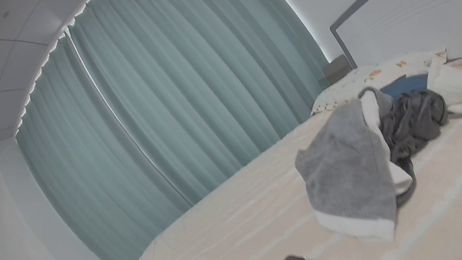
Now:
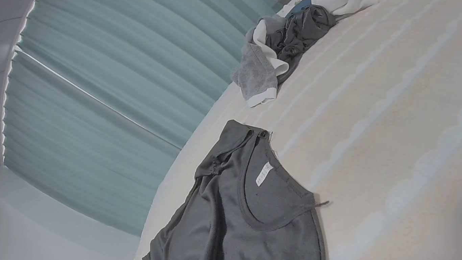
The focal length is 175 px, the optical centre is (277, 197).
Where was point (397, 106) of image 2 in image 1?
out of view
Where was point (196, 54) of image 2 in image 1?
[232, 109]
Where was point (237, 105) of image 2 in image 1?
[286, 198]
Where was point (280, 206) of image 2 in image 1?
out of view
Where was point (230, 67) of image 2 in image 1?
[264, 132]
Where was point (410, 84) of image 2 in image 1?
out of view
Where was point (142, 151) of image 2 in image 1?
[149, 192]
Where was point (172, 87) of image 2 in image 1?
[200, 136]
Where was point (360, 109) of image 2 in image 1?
out of view
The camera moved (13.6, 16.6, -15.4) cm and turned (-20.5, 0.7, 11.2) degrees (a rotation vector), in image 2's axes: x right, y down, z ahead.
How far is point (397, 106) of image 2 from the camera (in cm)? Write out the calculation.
Same point in image 1: out of view, so can't triangulate
Estimated depth ≈ 12.9 cm
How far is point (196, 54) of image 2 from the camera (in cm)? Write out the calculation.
Same point in image 1: (232, 109)
Lens distortion: too large to triangulate
Estimated depth ≈ 111.4 cm
